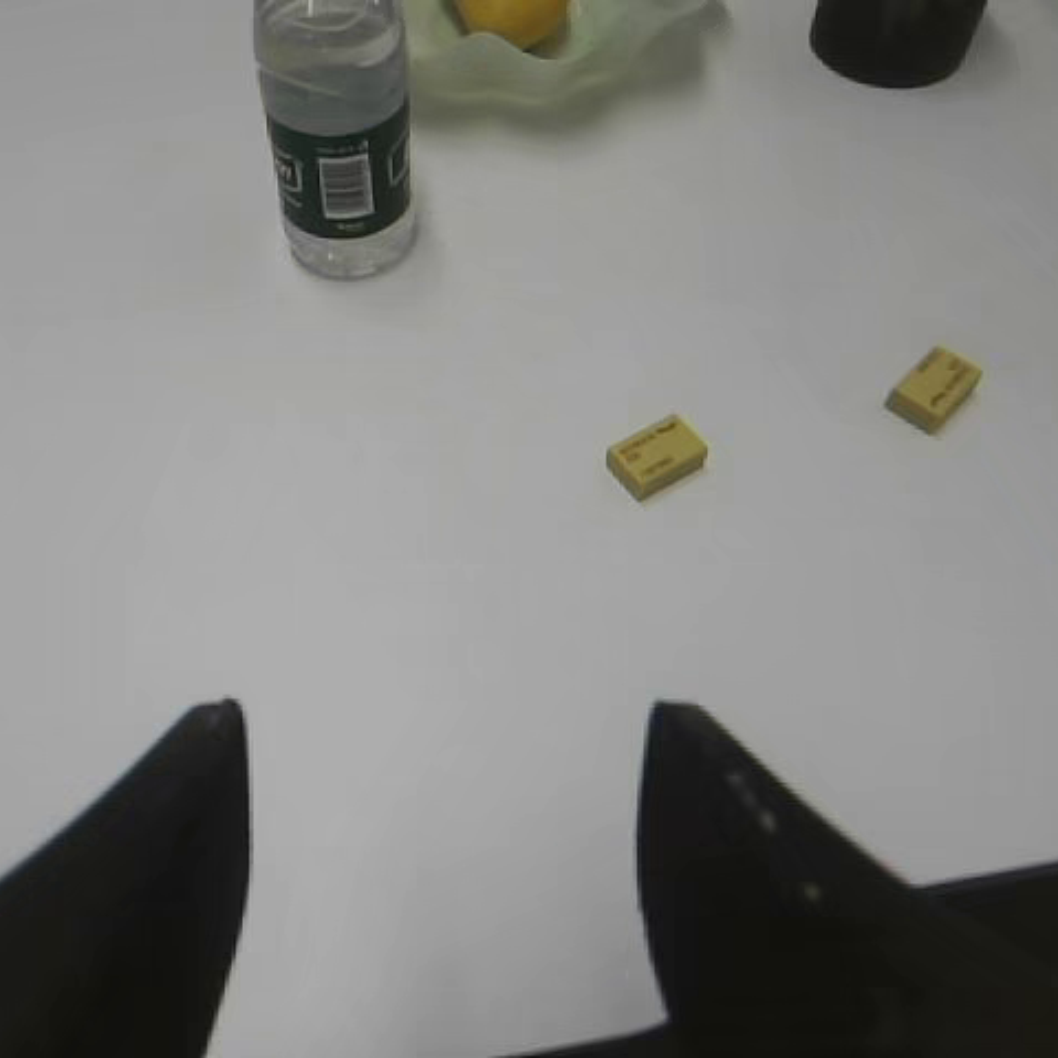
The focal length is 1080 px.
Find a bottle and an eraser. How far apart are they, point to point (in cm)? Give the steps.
Bottle: pixel (331, 56), depth ≈ 39.8 cm
Eraser: pixel (660, 452), depth ≈ 41.0 cm
Difference across the image ≈ 19.0 cm
Depth difference = 41.0 - 39.8 = 1.2 cm
Total distance = √(difference across the image² + depth difference²) = √(19.0² + 1.2²) = 19.0 cm
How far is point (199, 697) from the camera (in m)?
0.370
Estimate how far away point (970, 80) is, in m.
0.551
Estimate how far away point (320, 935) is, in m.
0.324
